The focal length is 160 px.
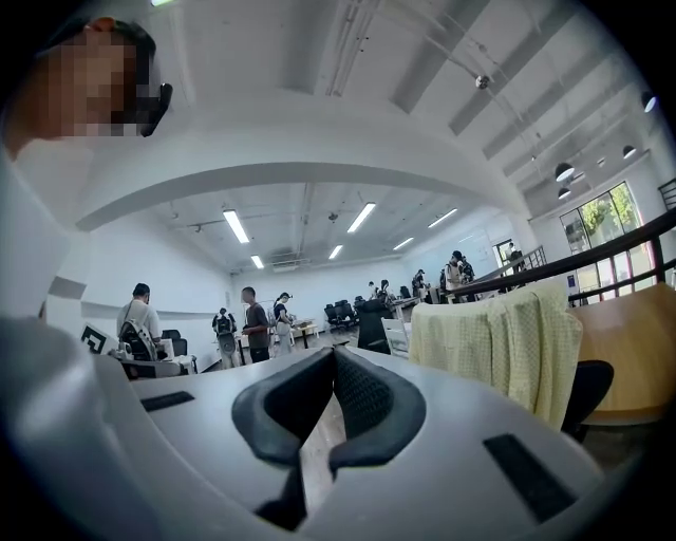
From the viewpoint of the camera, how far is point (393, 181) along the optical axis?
1435 mm

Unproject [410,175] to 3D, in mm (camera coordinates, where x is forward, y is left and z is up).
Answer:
(1384, -752, 921)

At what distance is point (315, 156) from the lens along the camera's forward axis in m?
1.08

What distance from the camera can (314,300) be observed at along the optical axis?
229.12 inches

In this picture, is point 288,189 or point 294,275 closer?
point 288,189

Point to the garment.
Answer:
(496, 343)

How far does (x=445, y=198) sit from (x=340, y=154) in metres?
5.26

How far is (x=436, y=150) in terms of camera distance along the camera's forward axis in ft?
5.69

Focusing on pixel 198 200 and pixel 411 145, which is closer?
pixel 411 145

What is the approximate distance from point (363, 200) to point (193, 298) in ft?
17.27

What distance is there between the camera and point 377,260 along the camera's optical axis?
21.598 ft

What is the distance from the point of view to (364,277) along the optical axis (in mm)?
6395

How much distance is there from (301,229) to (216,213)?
234.9cm

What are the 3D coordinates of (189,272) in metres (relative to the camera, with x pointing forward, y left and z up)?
(3.314, 3.776, -0.104)

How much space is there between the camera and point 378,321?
6.398 feet

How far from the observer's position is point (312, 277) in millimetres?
6014

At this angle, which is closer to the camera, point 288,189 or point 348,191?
point 288,189

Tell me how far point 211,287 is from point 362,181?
5.31 metres
